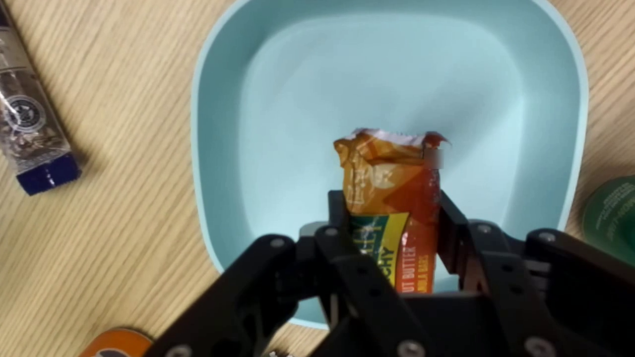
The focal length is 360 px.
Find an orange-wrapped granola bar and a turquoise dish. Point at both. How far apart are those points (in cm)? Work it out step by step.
Orange-wrapped granola bar: pixel (379, 174), depth ~ 14.7 cm
Turquoise dish: pixel (397, 69), depth ~ 20.0 cm
Gap across the image ~ 6.1 cm
Depth gap = 20.0 - 14.7 = 5.3 cm
Straight-line distance = sqrt(gap across the image**2 + depth gap**2) = sqrt(6.1**2 + 5.3**2) = 8.1 cm
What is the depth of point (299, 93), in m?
0.208
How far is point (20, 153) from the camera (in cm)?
21.0
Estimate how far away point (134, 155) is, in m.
0.227
